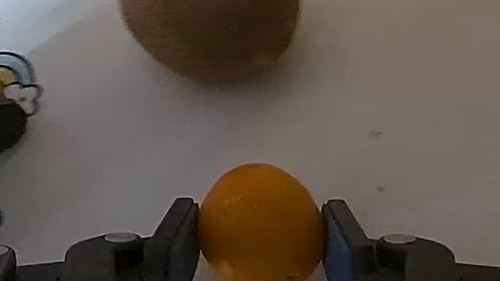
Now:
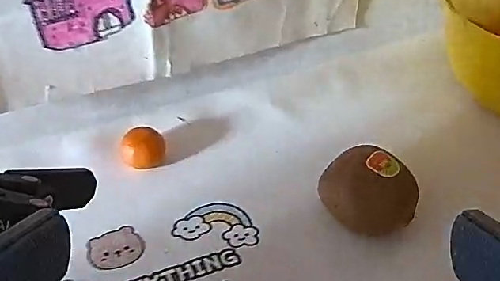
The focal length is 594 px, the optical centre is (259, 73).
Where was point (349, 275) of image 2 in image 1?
[176, 162]
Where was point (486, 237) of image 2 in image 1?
on the gripper
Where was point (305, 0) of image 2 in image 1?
out of view
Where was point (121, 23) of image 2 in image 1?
out of view
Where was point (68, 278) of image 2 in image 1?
out of view
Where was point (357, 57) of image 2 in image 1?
out of view
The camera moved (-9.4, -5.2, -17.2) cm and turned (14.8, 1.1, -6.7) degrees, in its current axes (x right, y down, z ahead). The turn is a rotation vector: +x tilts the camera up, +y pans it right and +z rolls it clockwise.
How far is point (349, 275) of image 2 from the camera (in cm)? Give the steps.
In image 1: (176, 162)
Lens distortion: too large to triangulate
Depth by eye ~ 35.4 cm
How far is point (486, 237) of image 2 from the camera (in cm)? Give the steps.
In image 1: it moves with the camera, so can't triangulate
Depth by eye ~ 11.2 cm
